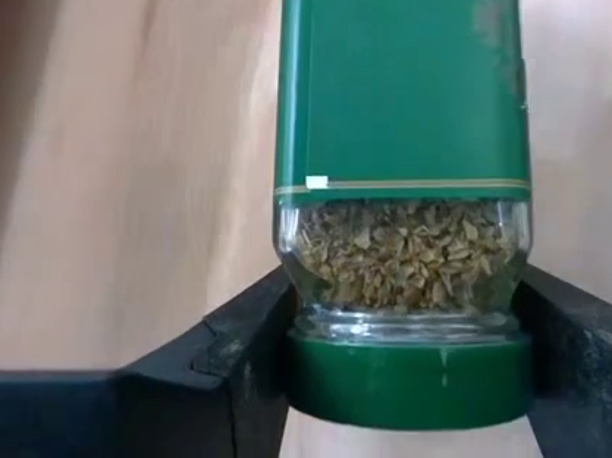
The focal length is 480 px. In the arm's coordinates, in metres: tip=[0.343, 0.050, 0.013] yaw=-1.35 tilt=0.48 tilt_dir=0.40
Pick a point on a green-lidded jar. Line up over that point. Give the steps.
Green-lidded jar: pixel (401, 216)
Going straight down, the gripper lands at: (395, 280)
Error right in the picture: about 0.000 m
Error up in the picture: about 0.011 m
Picture right, in the arm's axes = (cos(yaw), sin(yaw)) = (cos(-1.35), sin(-1.35)) = (0.219, -0.976)
Picture up, in the arm's axes = (-sin(yaw), cos(yaw)) = (0.976, 0.219)
Move = error right * picture right + error up * picture up = 0.000 * (0.219, -0.976) + 0.011 * (0.976, 0.219) = (0.011, 0.002) m
Target = tip + move = (0.343, 0.050) + (0.011, 0.002) = (0.354, 0.052) m
Length of the move = sqrt(0.011^2 + 0.002^2) = 0.011 m
Already lined up (within 0.02 m)? 0.011 < 0.02, so yes
